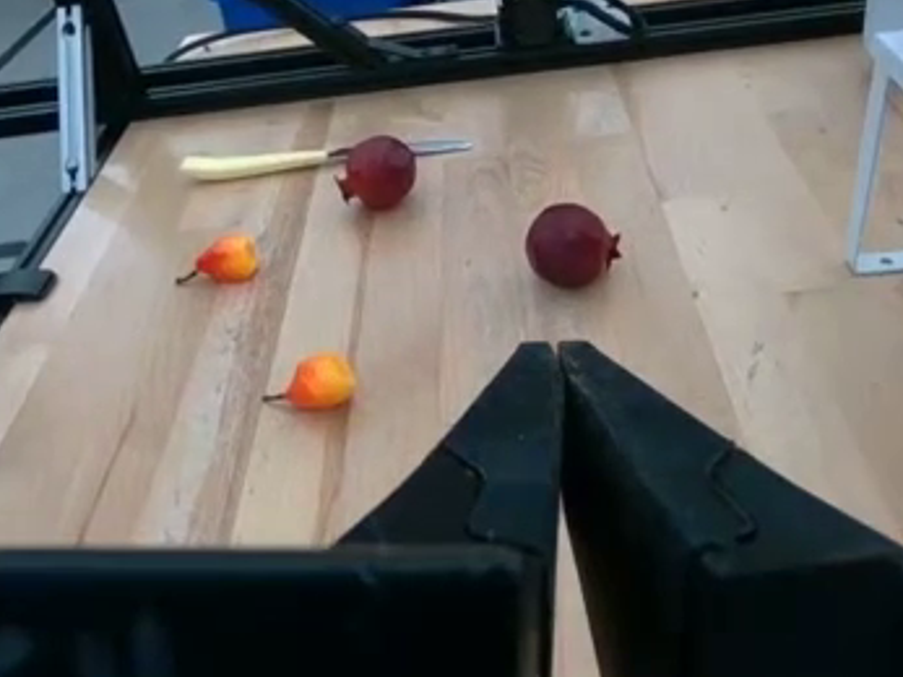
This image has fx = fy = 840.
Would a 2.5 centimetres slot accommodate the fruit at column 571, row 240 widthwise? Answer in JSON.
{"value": false}

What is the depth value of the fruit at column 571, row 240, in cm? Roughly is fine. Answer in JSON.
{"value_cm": 46}

